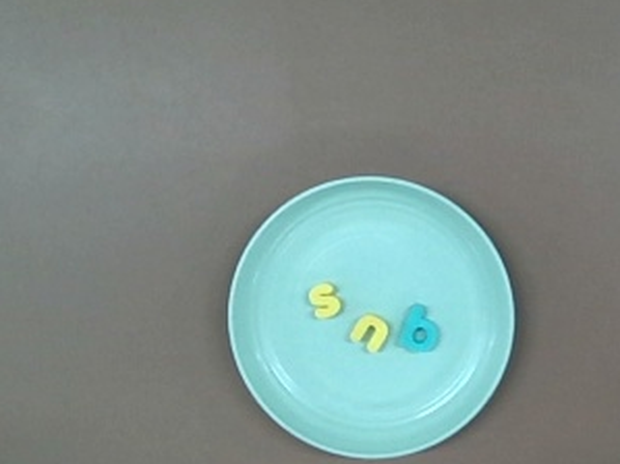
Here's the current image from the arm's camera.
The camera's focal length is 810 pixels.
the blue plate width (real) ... 20 centimeters
